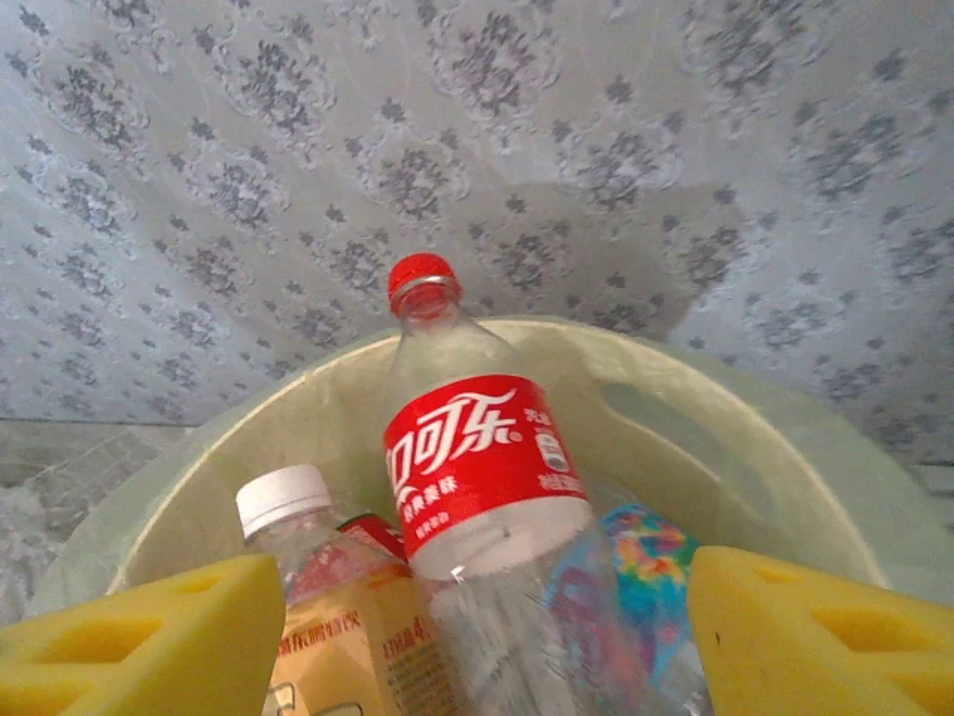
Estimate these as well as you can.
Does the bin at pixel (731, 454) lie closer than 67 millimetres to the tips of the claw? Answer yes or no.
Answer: no
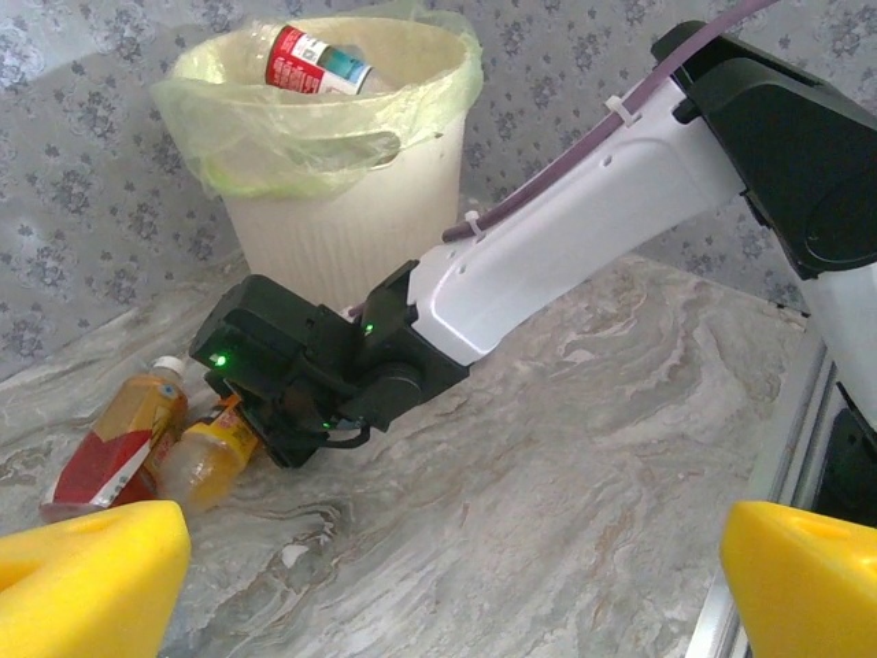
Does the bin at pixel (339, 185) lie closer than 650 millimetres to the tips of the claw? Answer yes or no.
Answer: yes
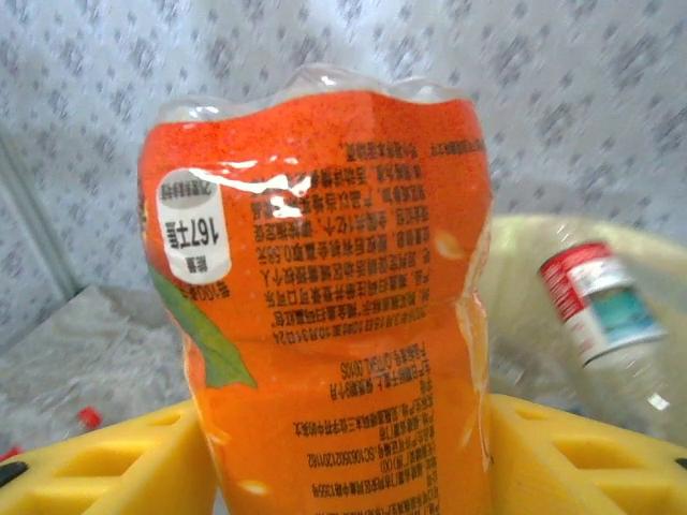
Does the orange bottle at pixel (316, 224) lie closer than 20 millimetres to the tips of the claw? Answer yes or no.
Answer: no
